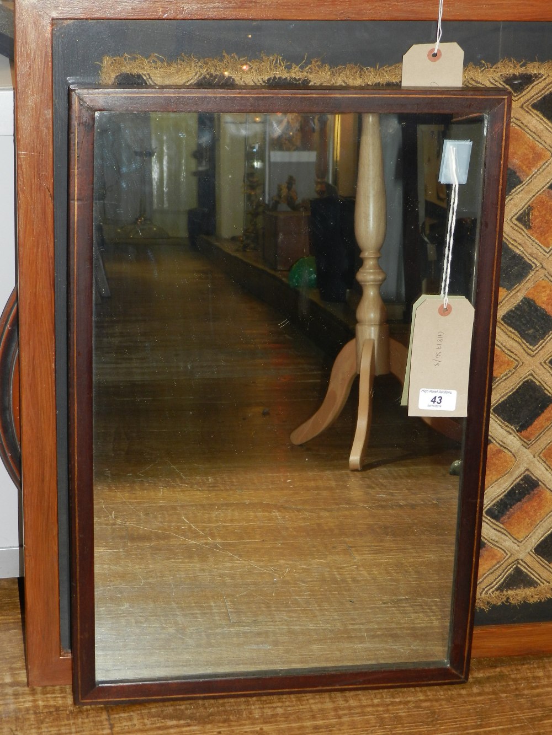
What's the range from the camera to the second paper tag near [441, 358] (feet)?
4.1
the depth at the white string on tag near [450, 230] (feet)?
4.1
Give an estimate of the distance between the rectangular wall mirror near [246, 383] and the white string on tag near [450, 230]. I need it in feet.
0.8
